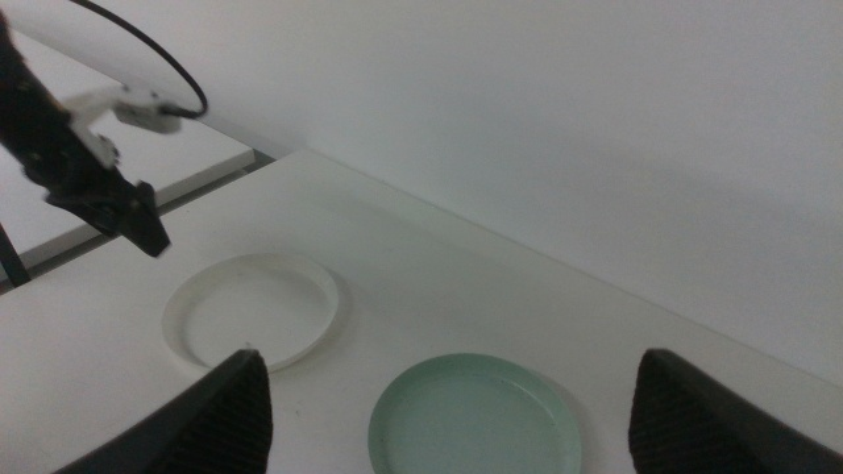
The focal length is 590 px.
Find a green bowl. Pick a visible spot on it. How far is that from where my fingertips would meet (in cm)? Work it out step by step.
Where the fingertips would meet: pixel (449, 400), depth: about 11.9 cm
Green bowl: pixel (476, 428), depth: about 55.1 cm
Forward = object depth - fingertip depth = 55.1 - 11.9 = 43.2 cm
Right of the fingertips: about 5.1 cm
Down from the fingertips: about 14.2 cm
Total distance = sqrt(forward^2 + right^2 + down^2) = sqrt(43.2^2 + 5.1^2 + 14.2^2) = 45.8 cm
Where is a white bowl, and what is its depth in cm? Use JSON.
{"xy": [250, 312], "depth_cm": 66.4}
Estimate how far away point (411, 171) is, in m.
0.854
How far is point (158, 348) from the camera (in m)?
0.618
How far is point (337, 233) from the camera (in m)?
0.796
